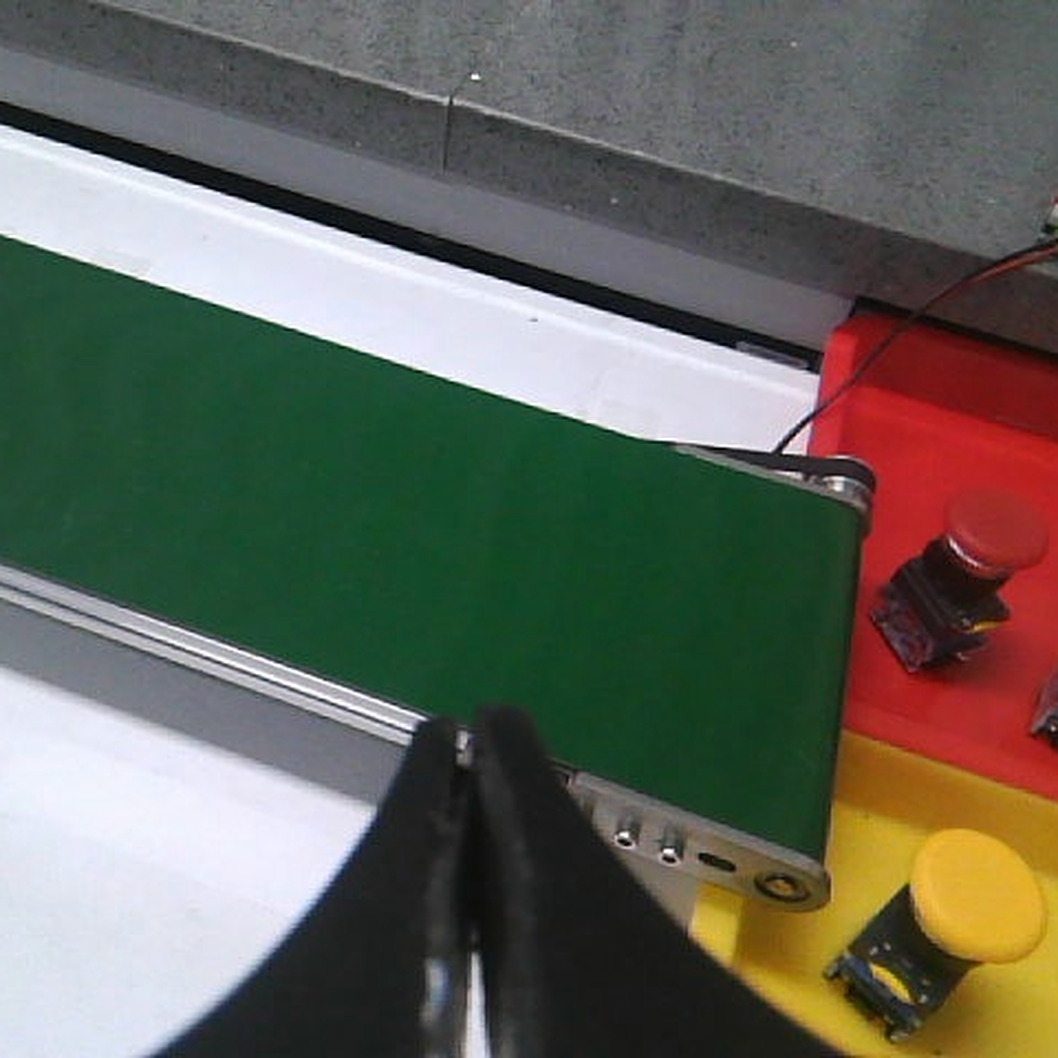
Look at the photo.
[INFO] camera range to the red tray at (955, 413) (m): 0.563
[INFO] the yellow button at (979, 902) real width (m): 0.037
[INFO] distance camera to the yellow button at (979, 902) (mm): 307
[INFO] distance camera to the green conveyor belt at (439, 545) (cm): 38.2
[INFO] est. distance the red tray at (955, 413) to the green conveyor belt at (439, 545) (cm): 32.4
